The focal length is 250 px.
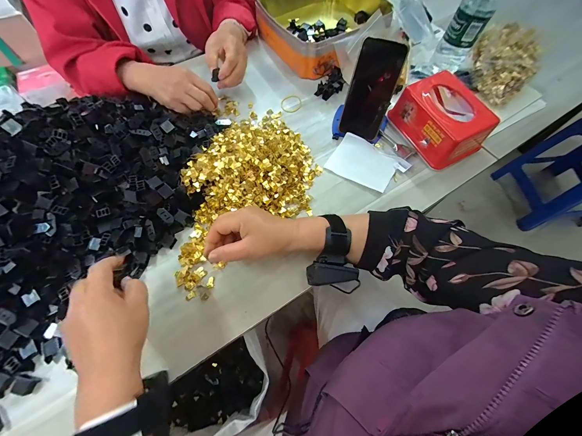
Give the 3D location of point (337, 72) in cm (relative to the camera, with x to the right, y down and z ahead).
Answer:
(10.3, -32.4, 55.5)

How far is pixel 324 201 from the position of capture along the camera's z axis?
438 mm

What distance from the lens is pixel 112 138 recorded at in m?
0.401

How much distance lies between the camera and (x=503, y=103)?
0.494 m

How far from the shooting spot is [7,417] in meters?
0.299

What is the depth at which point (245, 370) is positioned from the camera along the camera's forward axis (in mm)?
548

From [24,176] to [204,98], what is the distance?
0.298 metres

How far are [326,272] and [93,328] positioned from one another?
266 mm

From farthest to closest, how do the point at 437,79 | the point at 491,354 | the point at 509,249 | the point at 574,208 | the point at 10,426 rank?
the point at 574,208
the point at 437,79
the point at 10,426
the point at 509,249
the point at 491,354

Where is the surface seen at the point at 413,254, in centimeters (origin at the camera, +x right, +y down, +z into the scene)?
(15.9, 4.8, 32.5)

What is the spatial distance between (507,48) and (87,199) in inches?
30.75

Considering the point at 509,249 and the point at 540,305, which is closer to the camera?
the point at 540,305

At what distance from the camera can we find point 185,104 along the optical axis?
0.479 metres

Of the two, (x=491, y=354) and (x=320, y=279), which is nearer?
(x=491, y=354)

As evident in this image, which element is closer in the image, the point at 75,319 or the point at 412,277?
the point at 75,319

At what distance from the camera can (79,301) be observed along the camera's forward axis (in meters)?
0.259

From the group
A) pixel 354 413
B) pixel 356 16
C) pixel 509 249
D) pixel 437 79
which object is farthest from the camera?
pixel 356 16

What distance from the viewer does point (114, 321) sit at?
0.856ft

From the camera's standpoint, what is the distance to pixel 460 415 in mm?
176

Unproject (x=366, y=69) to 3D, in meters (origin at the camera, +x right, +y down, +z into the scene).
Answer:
(0.128, -0.253, 0.425)

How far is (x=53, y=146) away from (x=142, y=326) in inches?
12.14

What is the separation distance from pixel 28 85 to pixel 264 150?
58.03 inches

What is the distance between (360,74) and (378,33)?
7.05 inches
